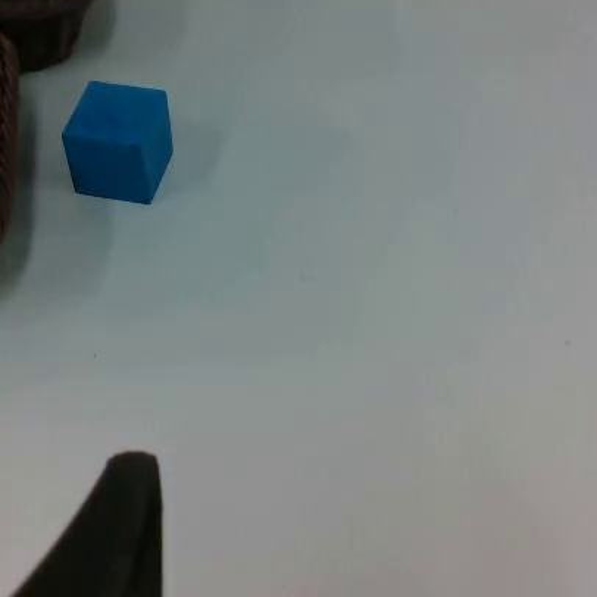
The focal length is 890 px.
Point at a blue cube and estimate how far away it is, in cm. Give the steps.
Position in the image: (118, 143)
Endpoints: (111, 198), (124, 84)
Span in the image = sqrt((124 - 111)**2 + (198 - 84)**2) = 115 px
Actual span ~ 6.8 cm
Depth = focal length * actual span / span in the image = 890 * 6.8 / 115 = 52.6 cm
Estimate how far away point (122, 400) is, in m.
0.452
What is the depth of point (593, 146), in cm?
54.3
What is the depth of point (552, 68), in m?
0.591
